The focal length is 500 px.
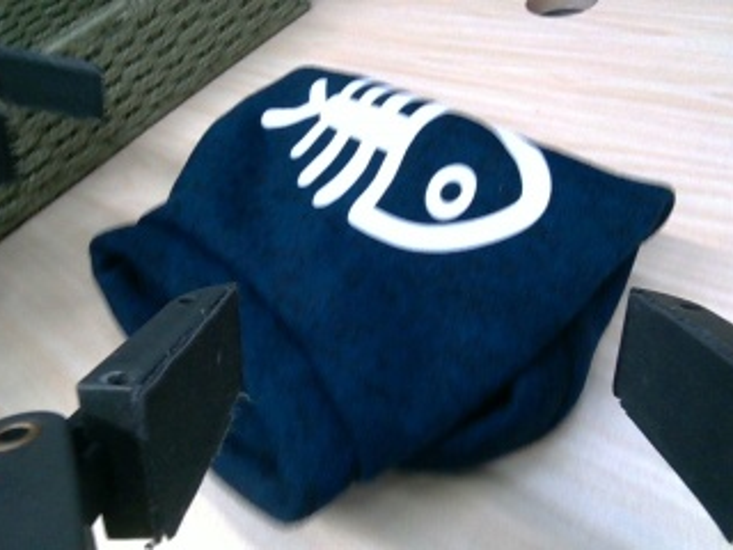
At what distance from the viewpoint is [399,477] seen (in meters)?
0.173

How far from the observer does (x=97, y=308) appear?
26.2cm

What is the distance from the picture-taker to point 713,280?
0.623 ft

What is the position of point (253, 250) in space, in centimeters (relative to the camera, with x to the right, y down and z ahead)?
(-4.5, -1.0, 20.0)

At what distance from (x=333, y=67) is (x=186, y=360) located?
0.335 meters

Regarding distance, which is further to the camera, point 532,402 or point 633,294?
point 532,402

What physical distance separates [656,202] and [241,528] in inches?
7.11

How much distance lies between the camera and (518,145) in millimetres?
182

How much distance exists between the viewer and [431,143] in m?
0.193

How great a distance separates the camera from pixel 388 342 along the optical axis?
162 mm

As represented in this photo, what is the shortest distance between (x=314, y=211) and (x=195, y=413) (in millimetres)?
140

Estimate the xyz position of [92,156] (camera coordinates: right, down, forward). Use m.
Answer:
(-0.187, -0.081, 0.345)

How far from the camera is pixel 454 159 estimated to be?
0.612ft

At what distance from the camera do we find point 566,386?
16.0 cm

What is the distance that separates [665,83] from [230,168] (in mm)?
238

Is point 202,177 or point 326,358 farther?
point 202,177

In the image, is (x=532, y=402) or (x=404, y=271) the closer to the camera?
(x=532, y=402)
